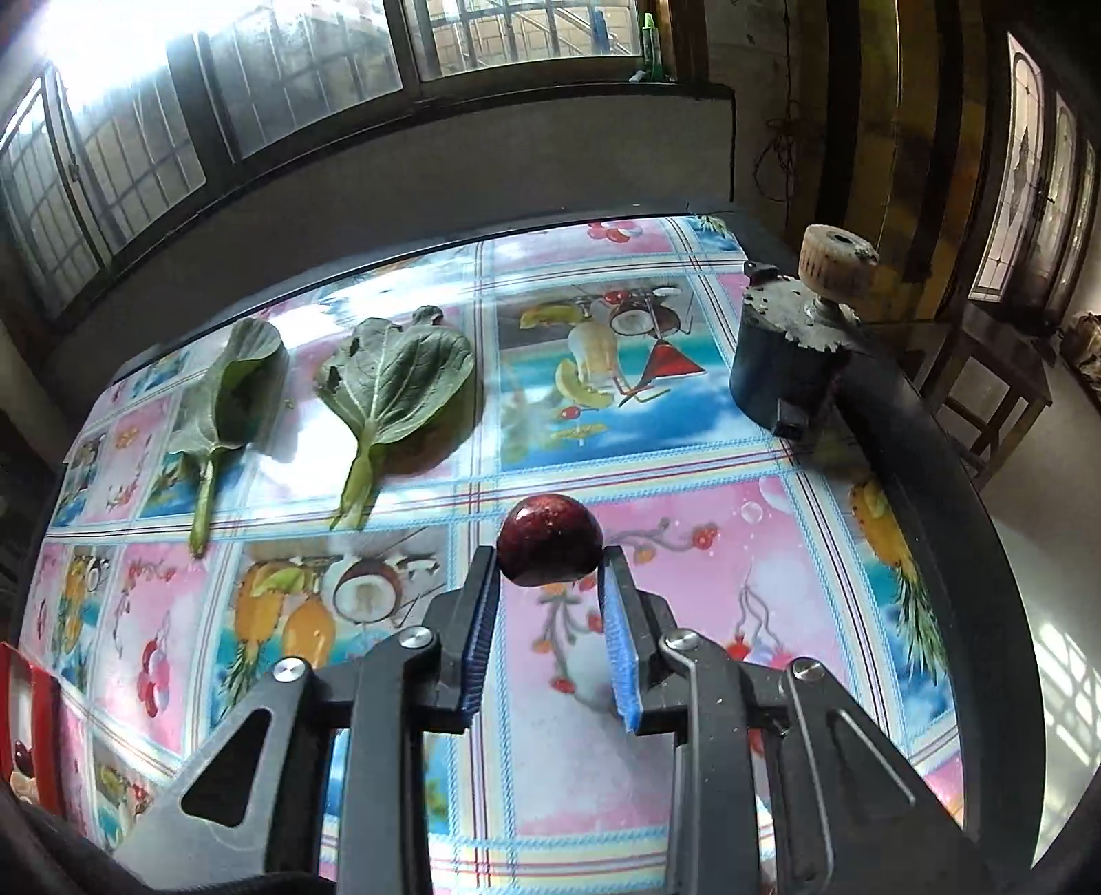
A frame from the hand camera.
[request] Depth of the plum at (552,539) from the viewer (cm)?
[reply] 11.3 cm, roughly.
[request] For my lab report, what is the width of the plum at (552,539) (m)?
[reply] I'd put it at 0.030 m.
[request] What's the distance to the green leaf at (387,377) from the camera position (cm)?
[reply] Depth: 22.4 cm.
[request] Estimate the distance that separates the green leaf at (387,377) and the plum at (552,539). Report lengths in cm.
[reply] They're about 15.8 cm apart.
